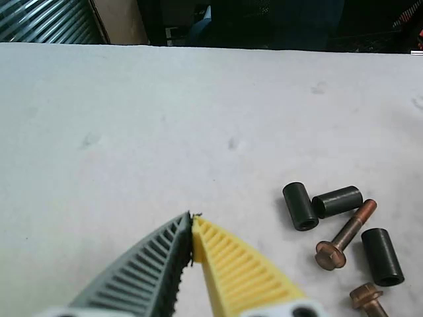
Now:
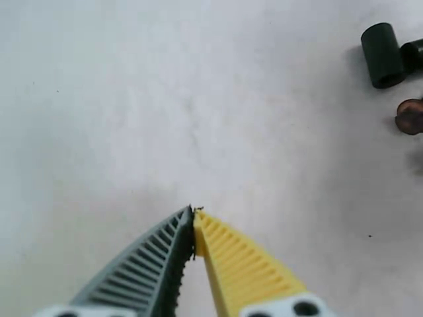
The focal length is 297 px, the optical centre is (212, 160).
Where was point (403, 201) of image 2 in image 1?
out of view
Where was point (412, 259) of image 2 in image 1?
out of view
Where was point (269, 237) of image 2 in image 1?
out of view
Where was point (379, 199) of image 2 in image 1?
out of view
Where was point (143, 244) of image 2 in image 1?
on the gripper
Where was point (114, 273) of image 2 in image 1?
on the gripper
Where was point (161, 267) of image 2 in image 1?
on the gripper
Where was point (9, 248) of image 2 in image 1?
out of view
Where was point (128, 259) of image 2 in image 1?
on the gripper
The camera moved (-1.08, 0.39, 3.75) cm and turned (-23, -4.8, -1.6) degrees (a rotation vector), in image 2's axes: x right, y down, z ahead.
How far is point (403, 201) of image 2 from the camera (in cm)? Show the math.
Match in image 1: out of view, so can't triangulate
Depth by eye ≈ 14.9 cm
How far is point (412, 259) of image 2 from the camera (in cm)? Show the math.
Match in image 1: out of view, so can't triangulate
Depth by eye ≈ 14.0 cm
